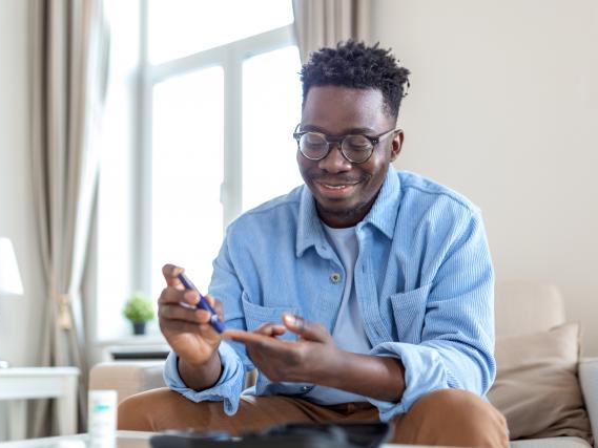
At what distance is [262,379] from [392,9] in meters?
1.93

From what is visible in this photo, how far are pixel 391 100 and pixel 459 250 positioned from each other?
0.38 meters

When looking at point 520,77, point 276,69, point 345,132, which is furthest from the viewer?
point 276,69

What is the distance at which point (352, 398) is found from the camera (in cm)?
177

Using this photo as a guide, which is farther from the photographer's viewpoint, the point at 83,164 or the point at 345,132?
the point at 83,164

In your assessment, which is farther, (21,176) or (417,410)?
(21,176)

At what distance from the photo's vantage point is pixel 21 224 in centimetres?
438

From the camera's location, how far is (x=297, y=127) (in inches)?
73.1

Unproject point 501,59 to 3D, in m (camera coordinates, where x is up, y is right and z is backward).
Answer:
(0.55, 0.67, -3.03)

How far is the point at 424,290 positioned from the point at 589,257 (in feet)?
4.10

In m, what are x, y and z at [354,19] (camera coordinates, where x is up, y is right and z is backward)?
(0.77, 0.21, -3.41)

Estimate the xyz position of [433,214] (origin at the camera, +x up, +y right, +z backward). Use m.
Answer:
(0.02, 0.27, -1.80)

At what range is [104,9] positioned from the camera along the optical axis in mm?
4446

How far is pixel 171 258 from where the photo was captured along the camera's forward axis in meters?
4.52

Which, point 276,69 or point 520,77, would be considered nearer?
point 520,77

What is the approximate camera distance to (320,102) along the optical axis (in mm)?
1843

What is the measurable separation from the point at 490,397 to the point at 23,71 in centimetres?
309

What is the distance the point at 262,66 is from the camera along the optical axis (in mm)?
4211

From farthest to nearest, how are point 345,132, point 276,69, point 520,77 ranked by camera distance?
point 276,69 > point 520,77 > point 345,132

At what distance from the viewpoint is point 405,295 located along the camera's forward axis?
68.2 inches

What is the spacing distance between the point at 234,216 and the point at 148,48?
1078mm

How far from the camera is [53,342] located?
4.32 meters

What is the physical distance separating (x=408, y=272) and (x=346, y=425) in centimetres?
68
